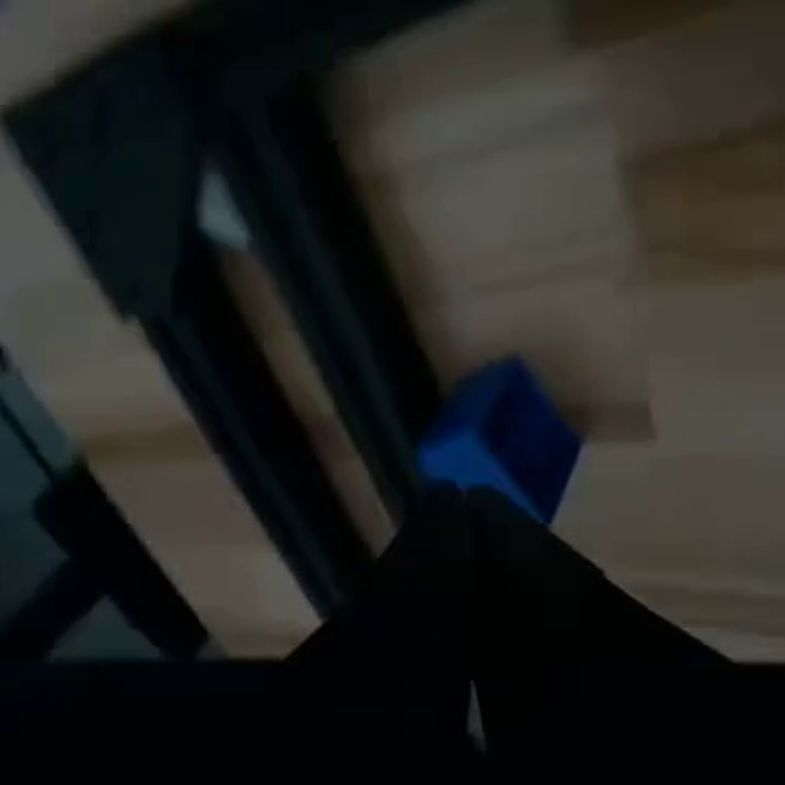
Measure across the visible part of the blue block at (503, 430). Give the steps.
True span ≈ 3.6 cm
Endpoints: (443, 408), (576, 457)
Span in pixels = sqrt((576 - 443)^2 + (457 - 408)^2) = 142 px
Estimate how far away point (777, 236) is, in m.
0.14
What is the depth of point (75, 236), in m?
0.18
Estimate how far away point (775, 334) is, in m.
0.15
